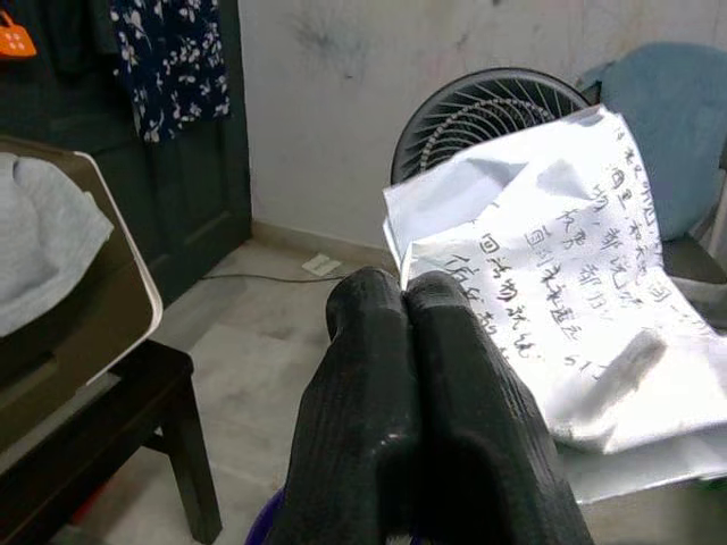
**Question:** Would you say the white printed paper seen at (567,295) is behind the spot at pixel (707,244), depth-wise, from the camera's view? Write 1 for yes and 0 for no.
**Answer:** 0

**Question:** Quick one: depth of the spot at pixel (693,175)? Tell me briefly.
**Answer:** Its depth is about 101.5 centimeters.

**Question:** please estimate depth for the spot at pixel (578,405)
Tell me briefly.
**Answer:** The spot at pixel (578,405) sits about 10.4 centimeters away.

